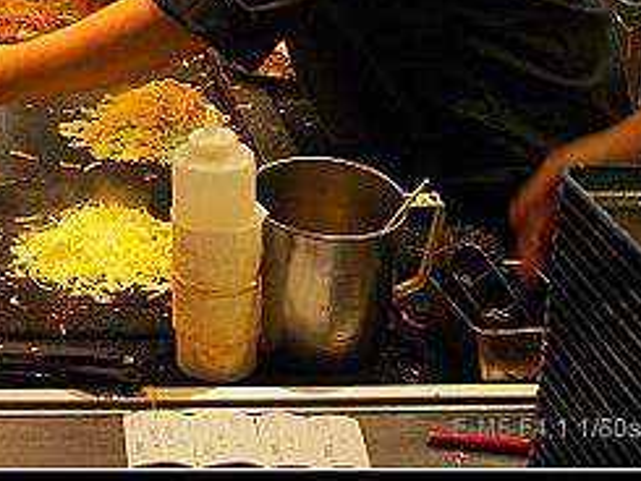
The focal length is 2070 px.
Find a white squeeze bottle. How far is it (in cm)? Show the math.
Pixel: (215, 257)
Endpoints: (213, 116), (218, 382)
Size in the image = sqrt((218 - 213)**2 + (382 - 116)**2) = 266 px
Actual size ~ 20.1 cm
Distance = focal length * actual size / size in the image = 2070 * 20.1 / 266 = 156.4 cm
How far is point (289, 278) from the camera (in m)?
1.584
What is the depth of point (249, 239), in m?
1.557
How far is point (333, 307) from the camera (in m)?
1.586
